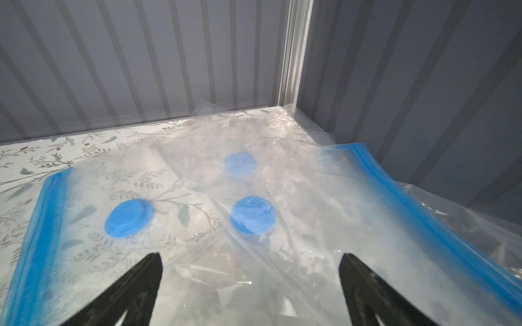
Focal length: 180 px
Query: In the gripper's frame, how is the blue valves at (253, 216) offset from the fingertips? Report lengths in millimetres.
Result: 2 left, 78 down, 120 forward
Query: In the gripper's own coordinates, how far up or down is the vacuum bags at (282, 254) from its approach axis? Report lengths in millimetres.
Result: 97 down
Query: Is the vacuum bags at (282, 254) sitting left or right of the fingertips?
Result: right
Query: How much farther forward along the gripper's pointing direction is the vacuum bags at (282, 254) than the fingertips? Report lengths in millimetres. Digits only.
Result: 82
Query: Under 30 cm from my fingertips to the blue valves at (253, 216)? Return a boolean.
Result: true
